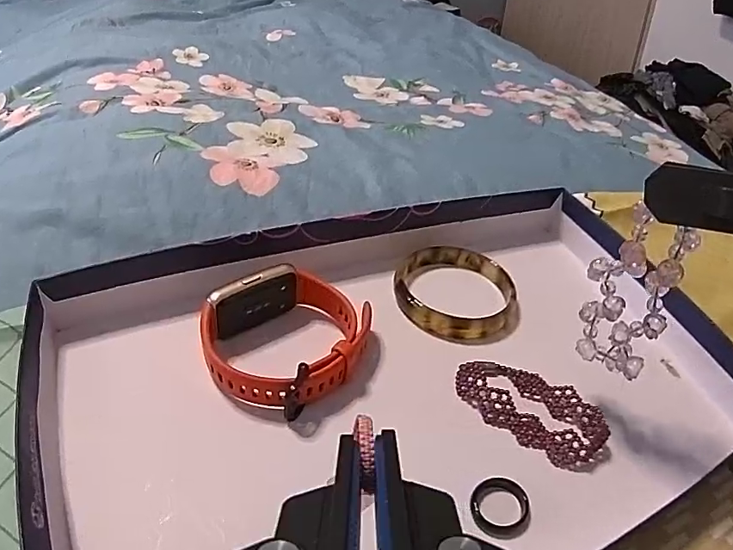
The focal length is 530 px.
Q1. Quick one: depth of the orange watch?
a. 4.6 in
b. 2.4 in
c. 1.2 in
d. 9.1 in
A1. d

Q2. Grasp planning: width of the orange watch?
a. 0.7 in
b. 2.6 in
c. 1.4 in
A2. b

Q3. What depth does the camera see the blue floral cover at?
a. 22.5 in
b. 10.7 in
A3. a

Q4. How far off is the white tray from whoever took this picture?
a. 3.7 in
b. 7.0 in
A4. b

